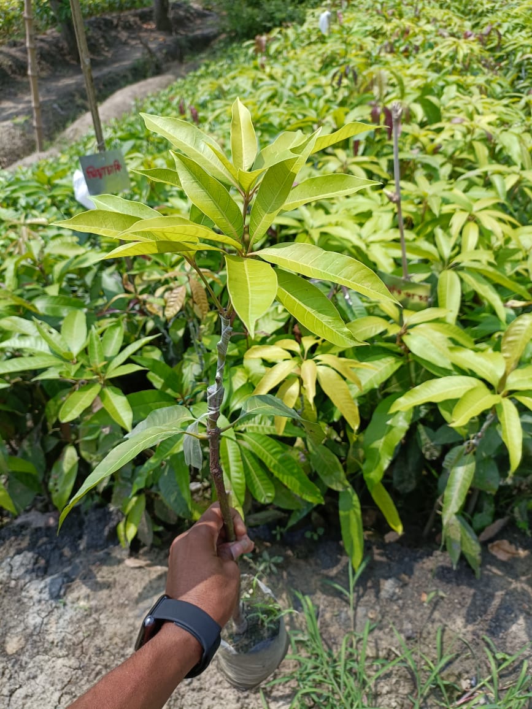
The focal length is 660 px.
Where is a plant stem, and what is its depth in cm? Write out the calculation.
Position in the image: (216, 448)
Edges: (221, 314), (238, 632)
Size in the image = √((238 − 221)² + (632 − 314)²) = 318 px
Actual size ≈ 30.8 cm
Distance from the camera = focal length × actual size / size in the image = 660 × 30.8 / 318 = 63.9 cm
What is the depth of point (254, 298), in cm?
48.9
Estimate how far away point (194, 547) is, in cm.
73.4
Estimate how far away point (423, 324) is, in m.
0.920
